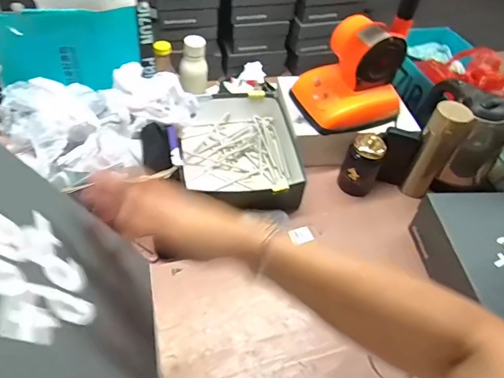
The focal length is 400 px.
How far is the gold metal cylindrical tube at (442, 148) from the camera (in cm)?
86.7
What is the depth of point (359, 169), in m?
0.863
